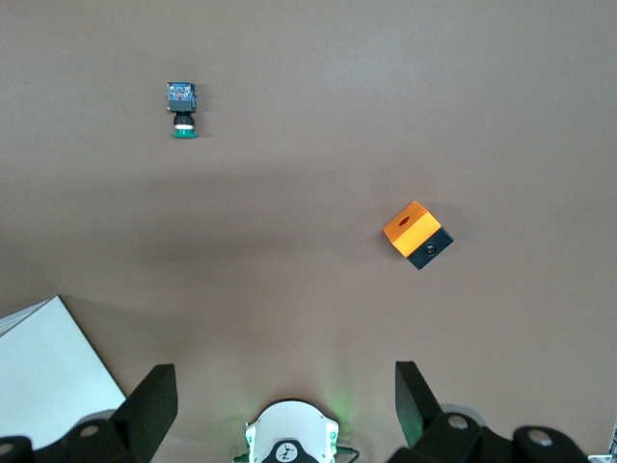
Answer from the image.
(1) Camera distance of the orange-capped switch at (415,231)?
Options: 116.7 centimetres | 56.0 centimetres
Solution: 56.0 centimetres
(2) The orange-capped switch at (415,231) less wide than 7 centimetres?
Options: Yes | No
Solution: No
